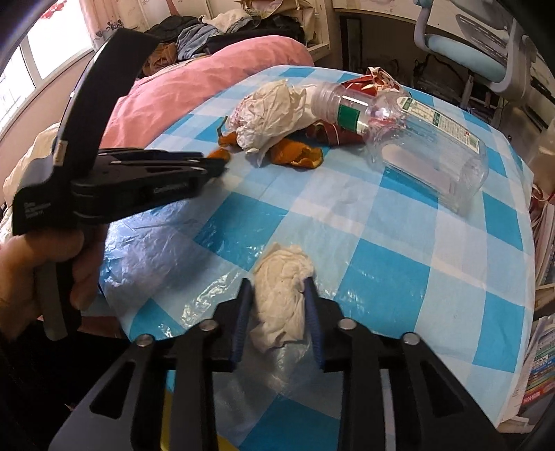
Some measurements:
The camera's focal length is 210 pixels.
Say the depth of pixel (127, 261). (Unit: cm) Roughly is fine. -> 15 centimetres
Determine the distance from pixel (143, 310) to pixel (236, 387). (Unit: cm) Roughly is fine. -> 9 centimetres
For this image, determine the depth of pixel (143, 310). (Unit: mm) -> 127 millimetres
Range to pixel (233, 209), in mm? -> 166 millimetres
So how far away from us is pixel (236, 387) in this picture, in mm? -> 96 millimetres
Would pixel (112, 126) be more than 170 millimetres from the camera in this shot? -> Yes
